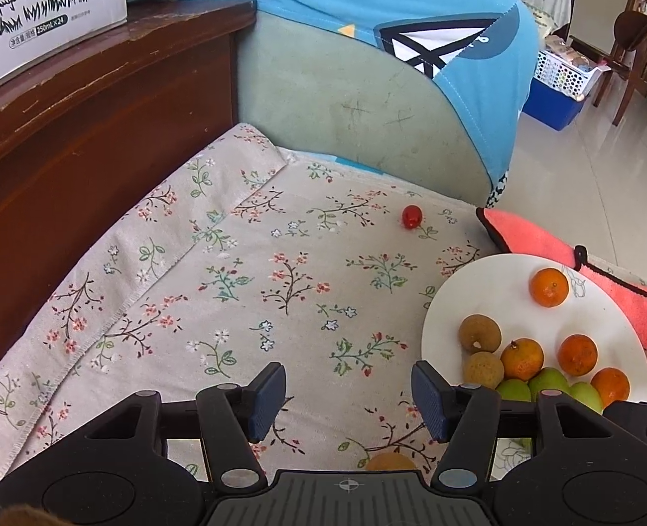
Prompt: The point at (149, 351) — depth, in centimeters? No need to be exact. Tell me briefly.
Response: The point at (149, 351) has a depth from the camera of 24 centimeters.

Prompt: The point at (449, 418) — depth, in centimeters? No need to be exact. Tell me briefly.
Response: The distance between the lens and the point at (449, 418) is 9 centimeters.

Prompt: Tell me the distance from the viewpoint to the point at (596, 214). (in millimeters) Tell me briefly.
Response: The point at (596, 214) has a depth from the camera of 963 millimeters.

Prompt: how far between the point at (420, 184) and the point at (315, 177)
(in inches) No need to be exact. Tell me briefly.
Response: The 3D distance between the point at (420, 184) and the point at (315, 177) comes to 5 inches.

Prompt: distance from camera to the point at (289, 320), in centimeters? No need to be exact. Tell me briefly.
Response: Seen from the camera, the point at (289, 320) lies at a depth of 26 centimeters.

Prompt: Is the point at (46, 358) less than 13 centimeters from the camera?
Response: No.

